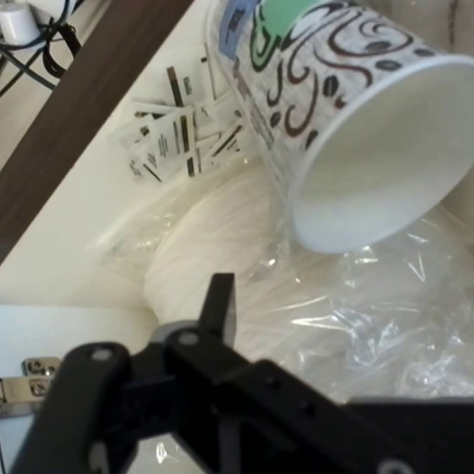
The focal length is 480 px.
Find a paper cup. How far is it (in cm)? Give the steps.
Position in the image: (370, 107)
Edges: (259, 138), (447, 54)
Size in the image = √((447 - 259)² + (138 - 54)²) = 206 px
True size ≈ 6.9 cm
Depth = focal length · true size / size in the image = 480 · 6.9 / 206 = 16.1 cm
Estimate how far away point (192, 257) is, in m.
0.303
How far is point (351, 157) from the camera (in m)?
0.169
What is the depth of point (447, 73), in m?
0.150
